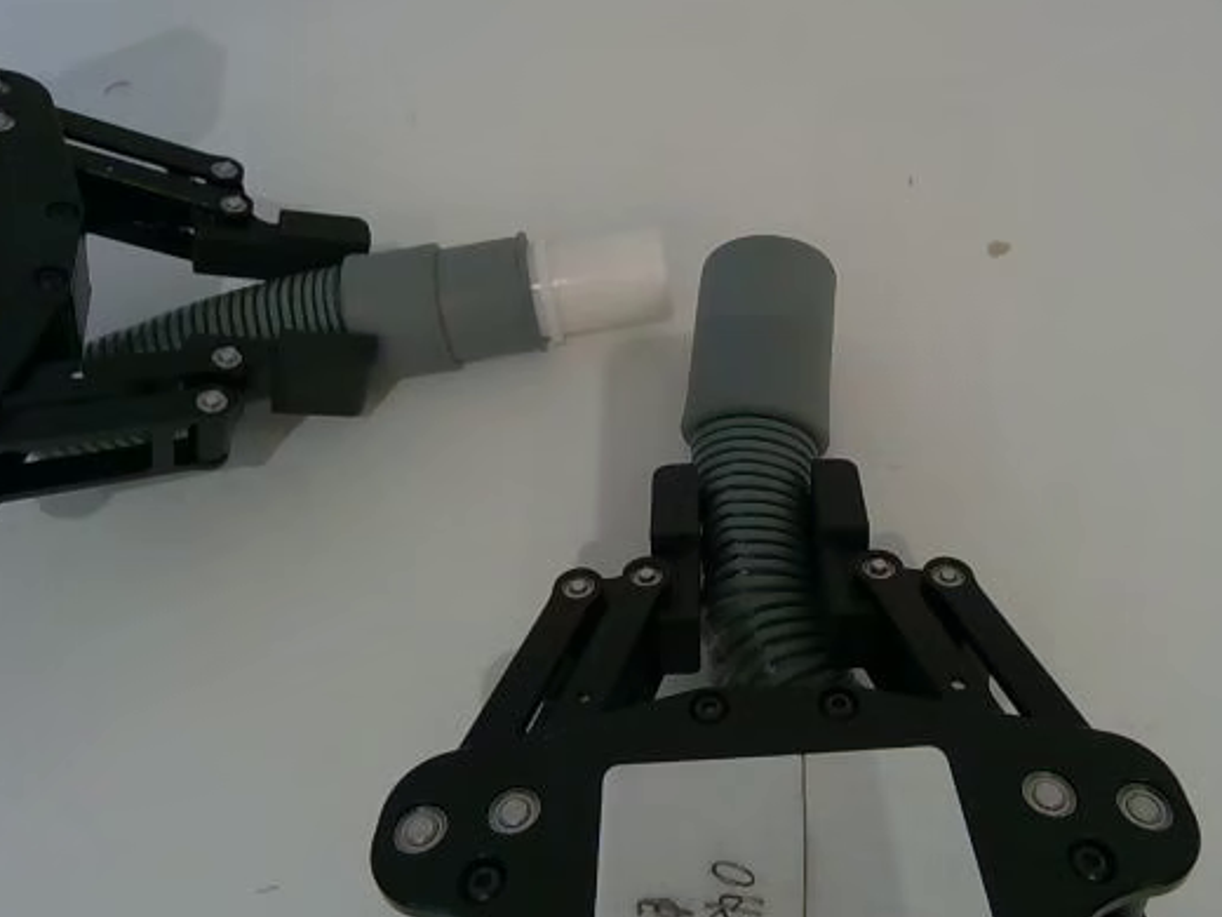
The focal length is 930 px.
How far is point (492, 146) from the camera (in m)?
0.207
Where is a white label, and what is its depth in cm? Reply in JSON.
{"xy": [797, 864], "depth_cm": 9.4}
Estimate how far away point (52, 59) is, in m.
0.231
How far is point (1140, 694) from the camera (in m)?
0.138
